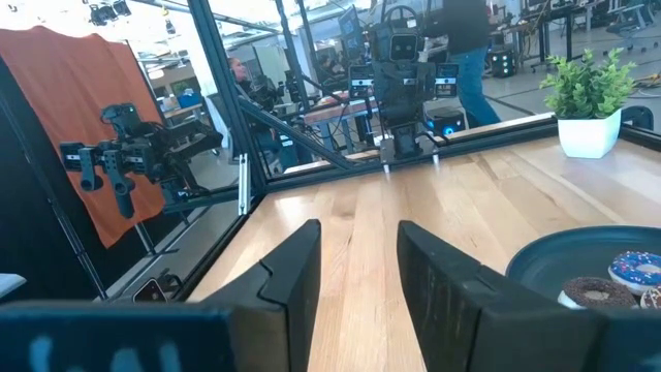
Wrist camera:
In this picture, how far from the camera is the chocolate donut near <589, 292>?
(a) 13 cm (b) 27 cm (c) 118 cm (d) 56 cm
b
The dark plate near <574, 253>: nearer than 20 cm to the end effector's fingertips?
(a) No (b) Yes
a
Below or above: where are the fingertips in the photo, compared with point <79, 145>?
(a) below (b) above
a
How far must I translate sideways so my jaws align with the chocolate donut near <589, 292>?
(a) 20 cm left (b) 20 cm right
b
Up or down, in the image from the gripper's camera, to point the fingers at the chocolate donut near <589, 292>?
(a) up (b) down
b
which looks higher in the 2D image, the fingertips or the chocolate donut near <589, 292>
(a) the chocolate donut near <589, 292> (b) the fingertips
b
